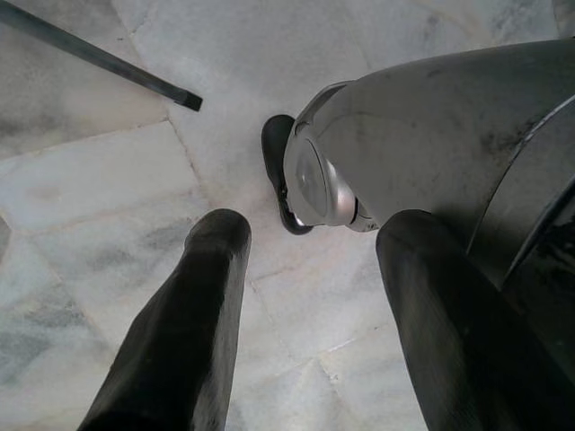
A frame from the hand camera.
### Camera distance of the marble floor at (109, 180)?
534 millimeters

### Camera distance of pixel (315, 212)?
287 millimeters

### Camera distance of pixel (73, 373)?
599 millimeters

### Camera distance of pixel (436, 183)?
98 millimeters

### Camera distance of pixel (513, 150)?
77 millimeters

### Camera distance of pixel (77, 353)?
592 millimeters

